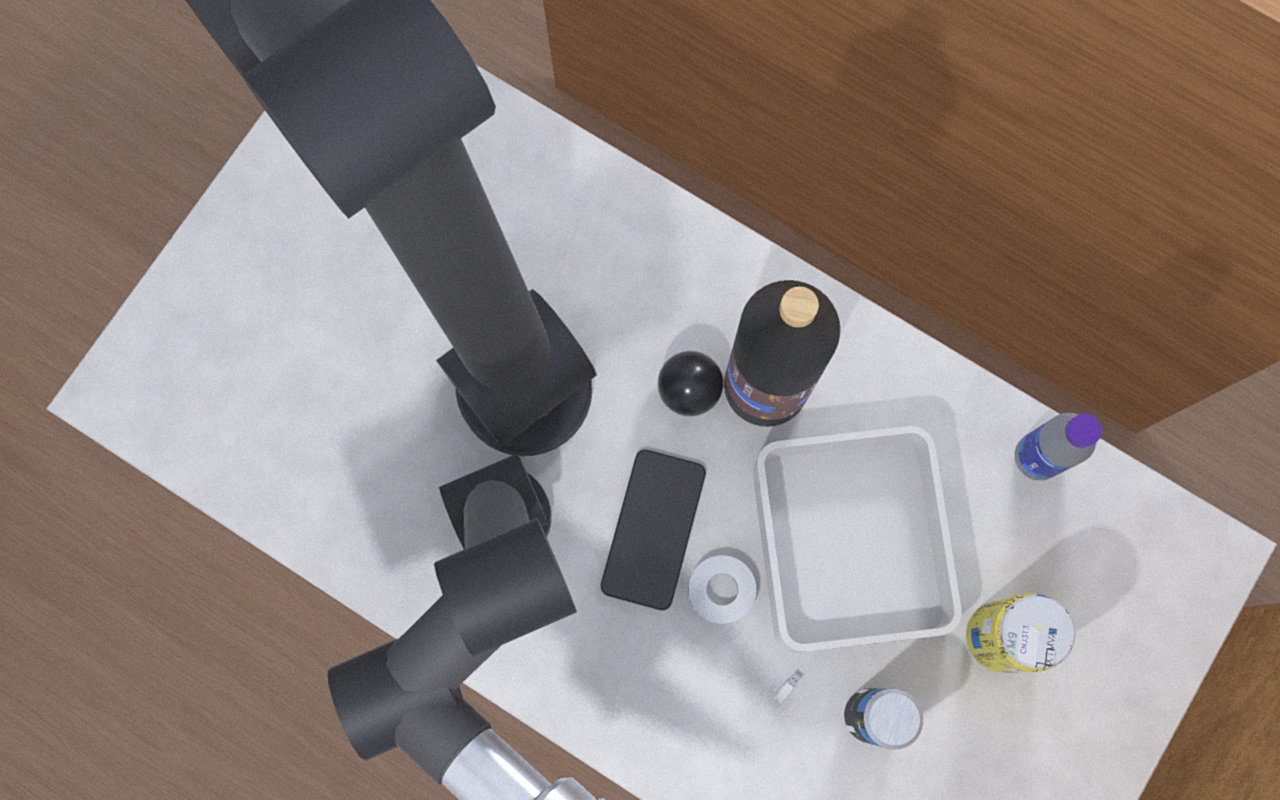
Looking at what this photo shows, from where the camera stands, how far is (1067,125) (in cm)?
158.1

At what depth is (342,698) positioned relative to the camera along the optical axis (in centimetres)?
100.5

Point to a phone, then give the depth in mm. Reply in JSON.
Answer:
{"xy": [653, 530], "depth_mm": 1394}

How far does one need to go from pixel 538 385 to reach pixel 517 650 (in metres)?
0.281

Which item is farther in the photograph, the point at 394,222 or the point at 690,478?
the point at 690,478

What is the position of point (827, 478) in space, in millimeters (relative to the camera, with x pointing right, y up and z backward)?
(190, -80, -1409)

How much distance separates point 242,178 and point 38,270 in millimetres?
1084

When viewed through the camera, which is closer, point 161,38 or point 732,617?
point 732,617

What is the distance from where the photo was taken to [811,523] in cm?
140.0

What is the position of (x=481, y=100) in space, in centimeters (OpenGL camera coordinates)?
(-9.6, 18.2, -84.3)

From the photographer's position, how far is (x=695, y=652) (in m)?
1.378

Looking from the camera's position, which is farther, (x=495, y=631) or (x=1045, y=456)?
(x=1045, y=456)

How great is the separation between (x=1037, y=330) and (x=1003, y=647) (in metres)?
1.011

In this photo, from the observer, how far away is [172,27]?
2.465 m

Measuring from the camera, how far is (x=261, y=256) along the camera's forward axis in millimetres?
1460

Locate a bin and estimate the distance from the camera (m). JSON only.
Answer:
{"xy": [855, 539], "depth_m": 1.397}

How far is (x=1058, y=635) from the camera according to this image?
124.1 cm

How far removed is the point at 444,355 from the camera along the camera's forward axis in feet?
4.271

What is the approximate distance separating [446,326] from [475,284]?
3.59 inches
